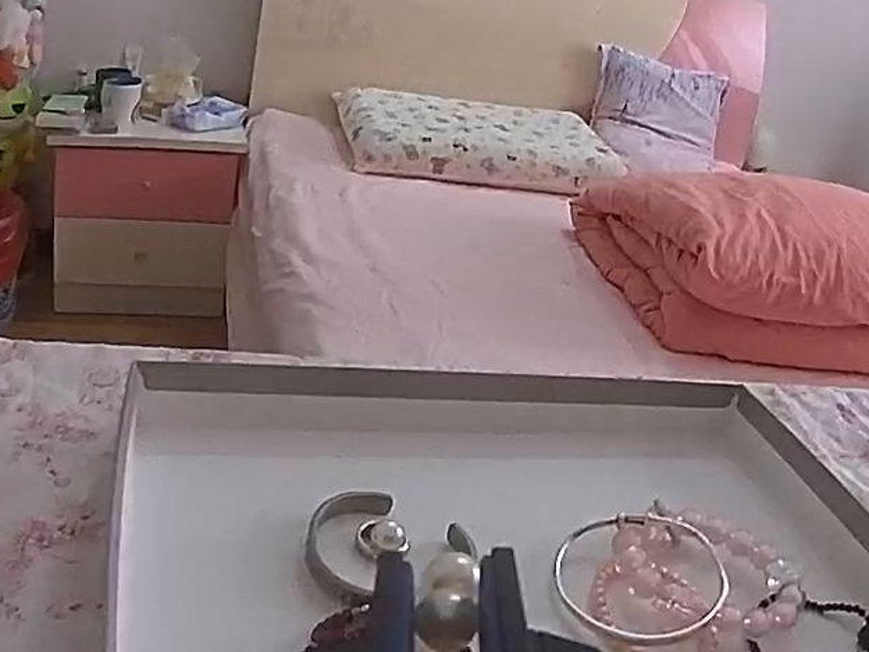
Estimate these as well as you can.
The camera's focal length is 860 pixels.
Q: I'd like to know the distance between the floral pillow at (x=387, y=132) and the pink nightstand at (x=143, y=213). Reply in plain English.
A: The floral pillow at (x=387, y=132) and the pink nightstand at (x=143, y=213) are 59.3cm apart.
